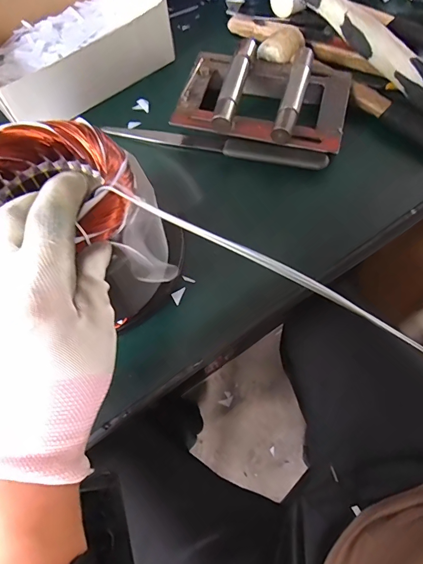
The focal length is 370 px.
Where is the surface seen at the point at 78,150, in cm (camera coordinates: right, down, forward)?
(-10.2, -10.1, 28.3)

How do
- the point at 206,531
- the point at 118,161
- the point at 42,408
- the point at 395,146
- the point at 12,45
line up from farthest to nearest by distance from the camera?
the point at 12,45 > the point at 395,146 > the point at 206,531 > the point at 118,161 > the point at 42,408

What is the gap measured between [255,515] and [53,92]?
55.8 cm

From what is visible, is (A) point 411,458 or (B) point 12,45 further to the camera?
(B) point 12,45

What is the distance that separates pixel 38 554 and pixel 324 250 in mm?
390

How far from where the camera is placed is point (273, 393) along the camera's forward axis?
1.03m

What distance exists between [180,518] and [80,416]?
288mm

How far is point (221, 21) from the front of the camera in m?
0.56

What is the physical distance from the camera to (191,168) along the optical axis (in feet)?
1.49

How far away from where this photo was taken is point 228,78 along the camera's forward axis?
436mm

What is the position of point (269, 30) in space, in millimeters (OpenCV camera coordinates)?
(80, -349, 514)

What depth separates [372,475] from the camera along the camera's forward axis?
1.354ft

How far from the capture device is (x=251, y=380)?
1.06 metres

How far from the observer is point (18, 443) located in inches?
7.42

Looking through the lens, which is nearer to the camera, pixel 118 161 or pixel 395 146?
pixel 118 161

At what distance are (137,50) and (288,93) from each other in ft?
0.67

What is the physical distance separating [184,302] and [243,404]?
745 millimetres

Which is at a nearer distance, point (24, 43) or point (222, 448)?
point (24, 43)

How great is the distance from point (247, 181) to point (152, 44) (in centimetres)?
22.0

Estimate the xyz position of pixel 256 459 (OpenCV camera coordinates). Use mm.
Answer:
(118, 464, 972)

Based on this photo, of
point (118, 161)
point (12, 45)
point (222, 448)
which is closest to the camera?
point (118, 161)

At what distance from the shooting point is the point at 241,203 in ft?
1.51

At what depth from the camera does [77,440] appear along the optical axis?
0.20 m
